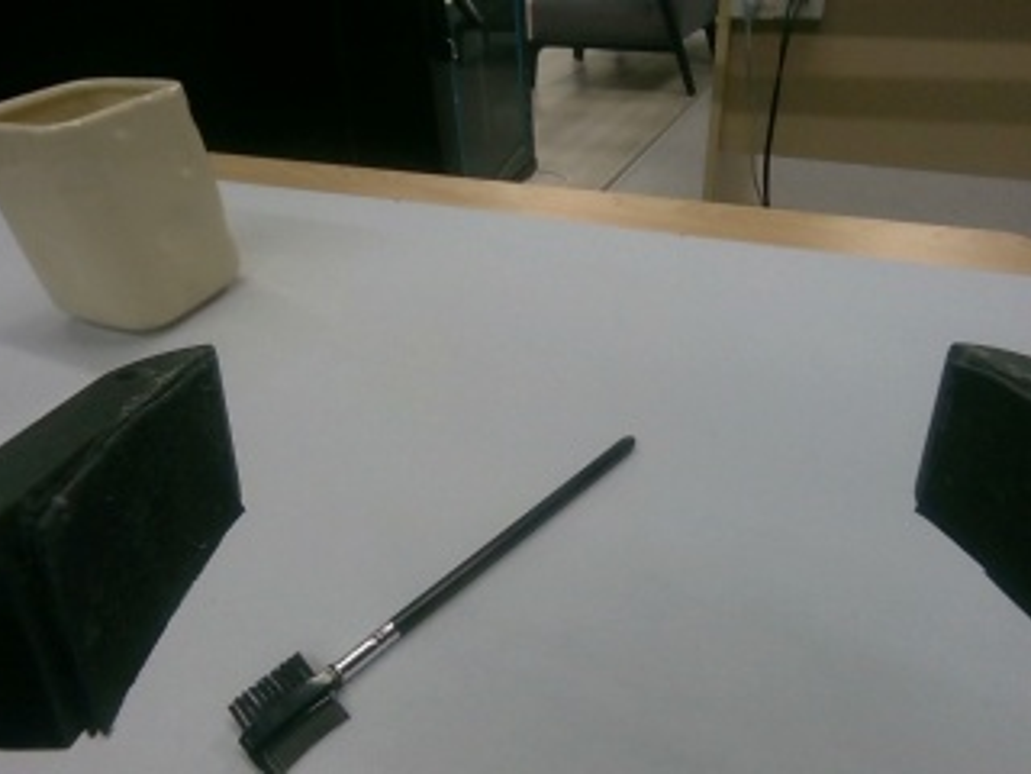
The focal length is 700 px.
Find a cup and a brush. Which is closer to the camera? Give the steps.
Cup: pixel (104, 201), depth: about 32.0 cm
Brush: pixel (439, 595), depth: about 22.0 cm
Compare the depths: 22.0 < 32.0
Closer to the camera: brush
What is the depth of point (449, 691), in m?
0.197
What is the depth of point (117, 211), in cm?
32.5
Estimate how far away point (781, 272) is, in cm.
37.5
